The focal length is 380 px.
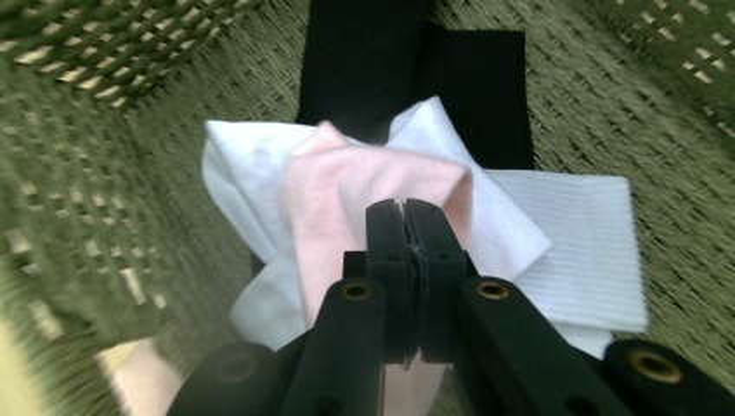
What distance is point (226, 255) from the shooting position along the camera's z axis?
208 mm

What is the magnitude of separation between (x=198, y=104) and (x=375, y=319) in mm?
208

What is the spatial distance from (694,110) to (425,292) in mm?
189

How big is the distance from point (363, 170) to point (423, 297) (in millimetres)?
77

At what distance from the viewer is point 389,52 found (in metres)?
0.18

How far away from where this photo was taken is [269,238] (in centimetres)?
18.3

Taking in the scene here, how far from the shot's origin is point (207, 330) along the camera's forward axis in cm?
16.3

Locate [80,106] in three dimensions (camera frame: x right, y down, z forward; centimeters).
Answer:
(-14.7, -5.2, 19.2)

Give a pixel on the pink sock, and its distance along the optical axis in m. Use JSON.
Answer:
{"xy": [347, 208], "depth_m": 0.155}

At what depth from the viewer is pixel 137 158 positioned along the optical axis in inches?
8.42

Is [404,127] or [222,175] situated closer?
[404,127]

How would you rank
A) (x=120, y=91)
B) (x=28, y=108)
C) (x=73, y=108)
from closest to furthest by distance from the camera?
(x=28, y=108)
(x=73, y=108)
(x=120, y=91)

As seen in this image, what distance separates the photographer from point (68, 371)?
0.332 ft

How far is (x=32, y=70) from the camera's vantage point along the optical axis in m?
0.17

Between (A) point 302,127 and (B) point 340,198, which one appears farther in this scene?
(A) point 302,127

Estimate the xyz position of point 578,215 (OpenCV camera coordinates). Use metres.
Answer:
(0.096, 0.004, 0.170)

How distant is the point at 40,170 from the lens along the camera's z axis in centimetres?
14.1

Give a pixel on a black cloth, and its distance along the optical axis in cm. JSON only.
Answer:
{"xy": [416, 78], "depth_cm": 19.0}

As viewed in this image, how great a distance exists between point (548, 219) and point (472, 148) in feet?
0.16
